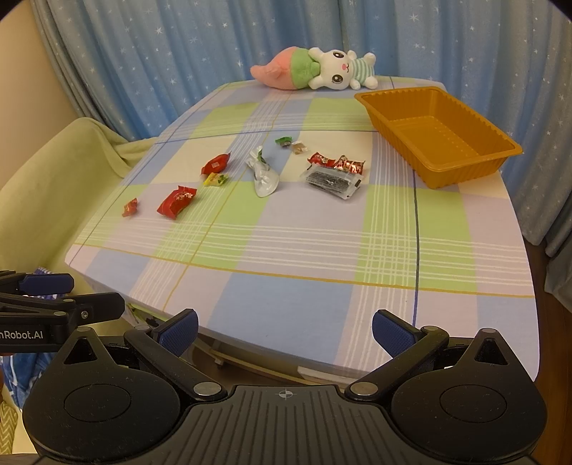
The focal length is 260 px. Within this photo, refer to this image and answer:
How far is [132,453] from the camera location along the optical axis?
3.2 cm

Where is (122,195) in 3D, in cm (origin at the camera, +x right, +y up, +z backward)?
(-36.8, 11.8, -52.0)

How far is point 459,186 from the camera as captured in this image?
34.6cm

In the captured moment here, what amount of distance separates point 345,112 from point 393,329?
0.562 m

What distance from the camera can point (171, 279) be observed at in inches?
13.52

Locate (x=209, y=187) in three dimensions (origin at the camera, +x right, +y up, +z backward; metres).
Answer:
(-0.133, 0.106, -0.456)

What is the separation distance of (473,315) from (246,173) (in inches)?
16.14

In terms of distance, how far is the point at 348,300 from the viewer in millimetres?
279

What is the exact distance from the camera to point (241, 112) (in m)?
0.644

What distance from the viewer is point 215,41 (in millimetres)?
777

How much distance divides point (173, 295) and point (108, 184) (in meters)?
1.309

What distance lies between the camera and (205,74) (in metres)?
0.916

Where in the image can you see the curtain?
[178, 54]

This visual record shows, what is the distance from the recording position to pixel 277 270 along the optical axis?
0.321 meters

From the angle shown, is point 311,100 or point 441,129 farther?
point 311,100

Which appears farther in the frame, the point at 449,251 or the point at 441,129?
the point at 441,129

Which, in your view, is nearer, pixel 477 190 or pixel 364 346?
pixel 364 346

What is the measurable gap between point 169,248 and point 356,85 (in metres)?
0.627
